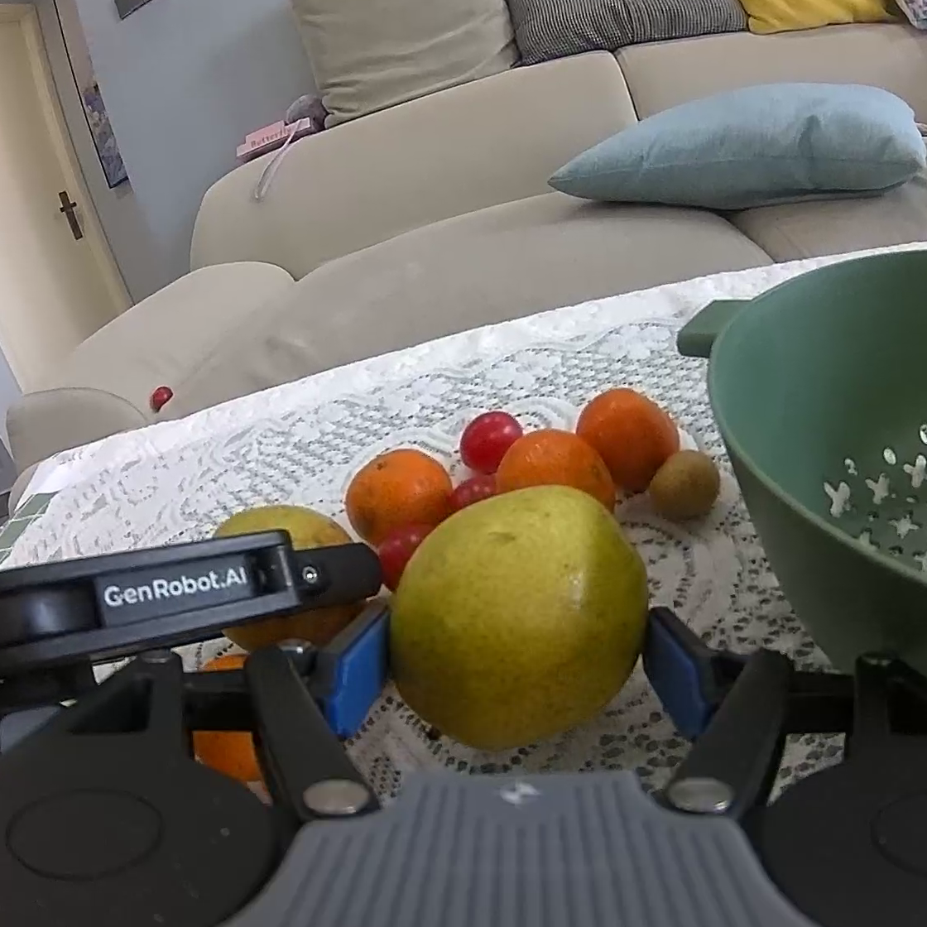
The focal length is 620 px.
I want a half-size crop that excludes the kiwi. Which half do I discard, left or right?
Right.
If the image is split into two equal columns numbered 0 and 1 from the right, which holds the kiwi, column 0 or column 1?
Column 0.
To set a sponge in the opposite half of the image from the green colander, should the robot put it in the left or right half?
Left.
